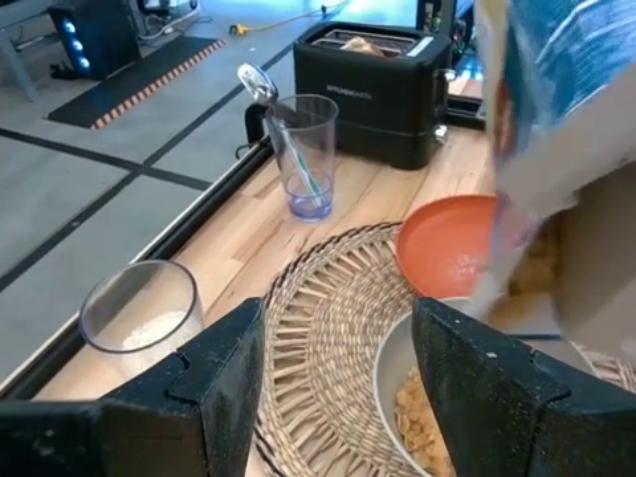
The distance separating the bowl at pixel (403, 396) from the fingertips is 0.297 m.
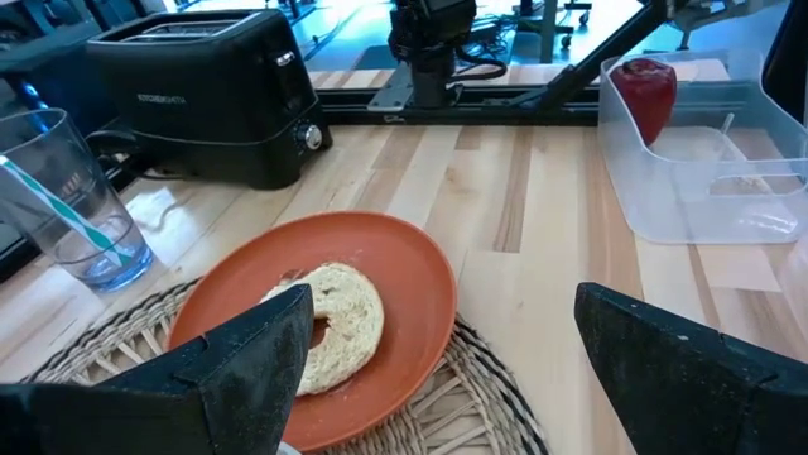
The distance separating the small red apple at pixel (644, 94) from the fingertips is 0.365 m.
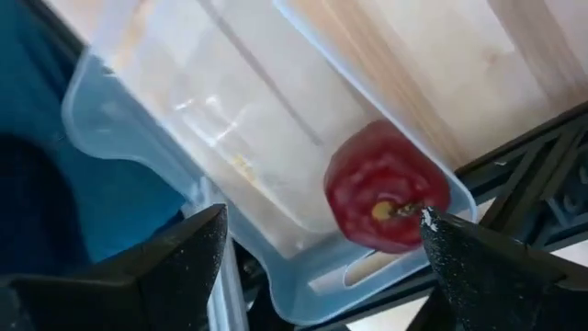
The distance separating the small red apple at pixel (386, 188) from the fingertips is 0.041 m.
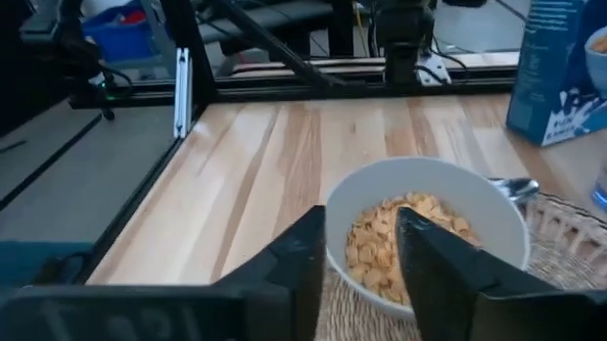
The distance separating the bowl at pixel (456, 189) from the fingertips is 0.262 m.
